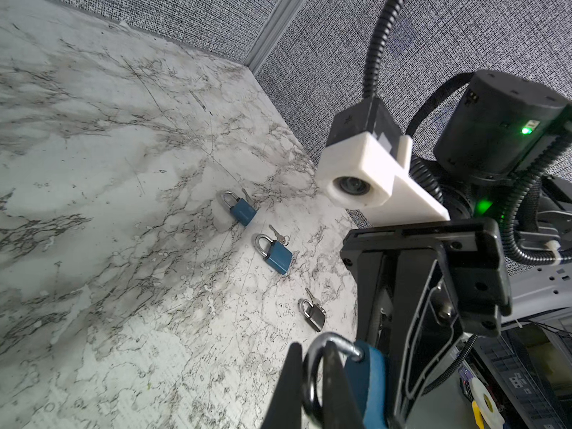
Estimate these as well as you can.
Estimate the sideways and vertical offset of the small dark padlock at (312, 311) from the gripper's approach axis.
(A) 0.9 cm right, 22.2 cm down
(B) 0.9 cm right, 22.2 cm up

A

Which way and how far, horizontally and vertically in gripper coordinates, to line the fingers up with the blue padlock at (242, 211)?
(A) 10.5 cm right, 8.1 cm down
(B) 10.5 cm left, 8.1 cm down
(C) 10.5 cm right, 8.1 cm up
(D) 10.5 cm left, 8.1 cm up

B

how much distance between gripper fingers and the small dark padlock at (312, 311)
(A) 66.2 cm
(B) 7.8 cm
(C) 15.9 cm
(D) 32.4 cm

D

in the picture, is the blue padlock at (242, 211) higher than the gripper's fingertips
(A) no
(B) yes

B

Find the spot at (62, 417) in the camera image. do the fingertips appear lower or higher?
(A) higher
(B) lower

A

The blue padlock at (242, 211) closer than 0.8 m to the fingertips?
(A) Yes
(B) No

A

